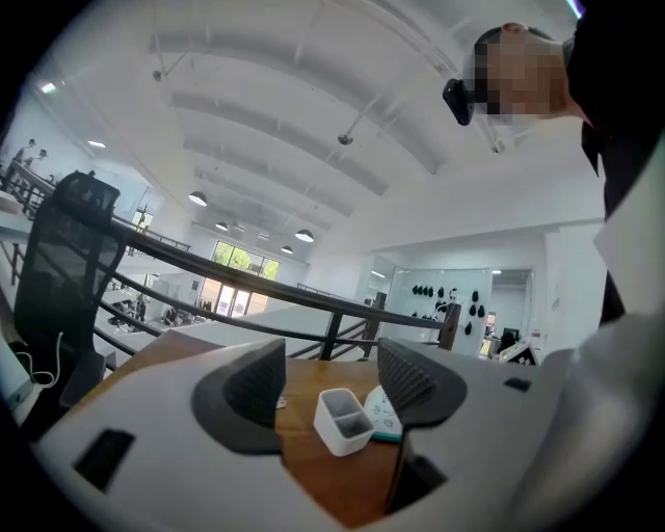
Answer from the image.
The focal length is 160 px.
Prompt: Where along the depth axis is the surface at <213, 319>, counting from the camera (centimeters)? Answer in JSON.
Response: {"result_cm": 60}

Prompt: How much farther off is the surface at <331, 222> than the surface at <424, 218> (centimeters)? Answer in JSON.
Response: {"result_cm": 342}

Prompt: distance from camera to the surface at <222, 218> (centimeters)? Answer in JSON.
Response: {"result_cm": 565}

Prompt: Which object, the surface at <386, 273> or the surface at <257, 213>, has more distance to the camera? Answer in JSON.
Response: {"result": "surface at <257, 213>"}

